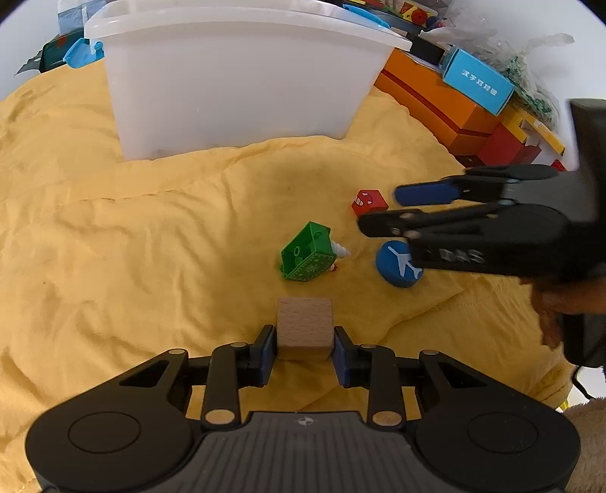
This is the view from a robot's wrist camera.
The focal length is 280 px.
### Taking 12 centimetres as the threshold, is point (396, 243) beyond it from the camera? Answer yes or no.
yes

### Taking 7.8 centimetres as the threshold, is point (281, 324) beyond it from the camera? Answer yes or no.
yes

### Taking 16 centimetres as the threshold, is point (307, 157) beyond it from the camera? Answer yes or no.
yes

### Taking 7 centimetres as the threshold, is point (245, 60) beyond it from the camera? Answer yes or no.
yes

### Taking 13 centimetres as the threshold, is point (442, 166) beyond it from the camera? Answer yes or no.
yes

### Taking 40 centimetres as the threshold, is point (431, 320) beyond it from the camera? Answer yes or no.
no

